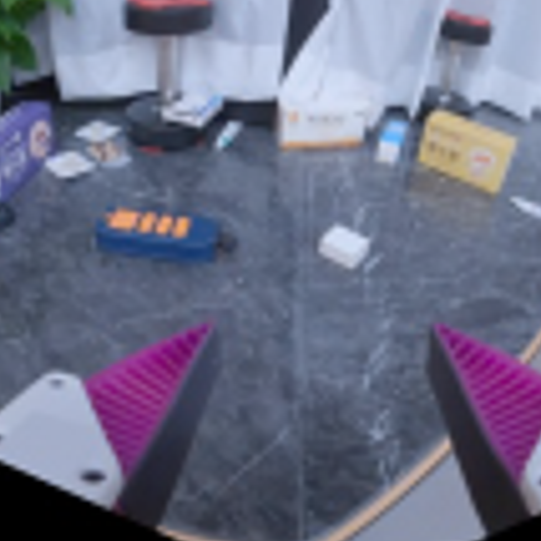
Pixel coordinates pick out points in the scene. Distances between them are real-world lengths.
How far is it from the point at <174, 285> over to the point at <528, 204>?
Approximately 0.638 m.
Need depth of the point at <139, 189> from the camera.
Approximately 0.684 m.
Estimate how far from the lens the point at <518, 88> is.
Approximately 1.003 m.
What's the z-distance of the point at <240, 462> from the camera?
Approximately 0.381 m.
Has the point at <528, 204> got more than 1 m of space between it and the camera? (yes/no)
No.
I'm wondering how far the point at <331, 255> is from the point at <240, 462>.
Approximately 0.314 m.
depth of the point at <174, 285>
Approximately 0.538 m.
